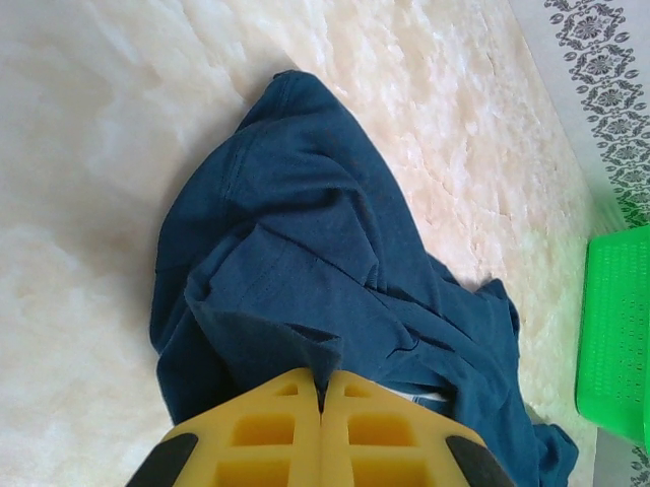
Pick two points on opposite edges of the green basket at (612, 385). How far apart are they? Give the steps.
True size ≈ 30.7 cm
Opposite edges: (612, 234), (612, 432)
Size in pixels = 432 - 234 = 198 px
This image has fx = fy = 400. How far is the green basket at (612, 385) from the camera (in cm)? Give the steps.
Distance = focal length · true size / size in pixels = 400 · 30.7 / 198 = 62.0 cm
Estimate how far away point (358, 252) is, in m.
0.25
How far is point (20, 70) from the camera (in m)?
0.16
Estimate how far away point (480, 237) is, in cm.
42.1
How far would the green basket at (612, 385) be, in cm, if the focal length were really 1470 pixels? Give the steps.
Distance = focal length · true size / size in pixels = 1470 · 30.7 / 198 = 227.9 cm
